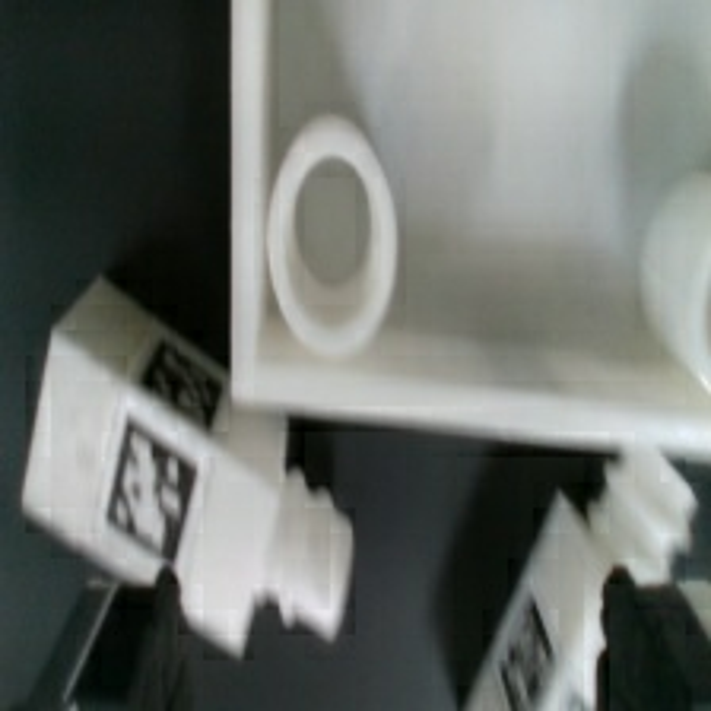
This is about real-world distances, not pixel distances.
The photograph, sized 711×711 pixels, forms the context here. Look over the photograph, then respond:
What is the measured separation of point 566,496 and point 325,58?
0.118 metres

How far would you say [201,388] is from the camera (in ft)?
0.495

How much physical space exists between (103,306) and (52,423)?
24 millimetres

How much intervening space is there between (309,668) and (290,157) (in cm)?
10.8

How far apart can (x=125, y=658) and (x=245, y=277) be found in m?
0.074

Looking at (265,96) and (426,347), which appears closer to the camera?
(265,96)

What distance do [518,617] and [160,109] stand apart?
0.153 metres

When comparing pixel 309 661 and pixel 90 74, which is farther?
pixel 309 661

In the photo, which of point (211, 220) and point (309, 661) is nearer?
point (211, 220)

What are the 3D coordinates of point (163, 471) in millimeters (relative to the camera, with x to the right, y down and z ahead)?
(-55, 19, 140)

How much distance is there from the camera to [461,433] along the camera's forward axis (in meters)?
0.172

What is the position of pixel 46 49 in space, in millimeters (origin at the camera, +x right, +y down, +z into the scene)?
(-91, -49, 145)

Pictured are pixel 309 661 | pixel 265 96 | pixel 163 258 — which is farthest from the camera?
pixel 309 661

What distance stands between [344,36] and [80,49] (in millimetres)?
76

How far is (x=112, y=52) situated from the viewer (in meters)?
0.146

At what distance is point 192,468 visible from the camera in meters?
0.141

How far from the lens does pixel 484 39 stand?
0.149m

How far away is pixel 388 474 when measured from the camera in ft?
0.569

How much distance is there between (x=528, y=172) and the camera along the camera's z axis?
15.7 centimetres

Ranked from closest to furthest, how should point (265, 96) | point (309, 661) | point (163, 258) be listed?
point (265, 96) → point (163, 258) → point (309, 661)

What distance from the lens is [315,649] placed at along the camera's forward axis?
0.184 metres

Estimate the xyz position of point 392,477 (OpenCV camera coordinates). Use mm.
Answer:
(11, 25, 174)

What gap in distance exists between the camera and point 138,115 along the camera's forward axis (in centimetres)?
15.0
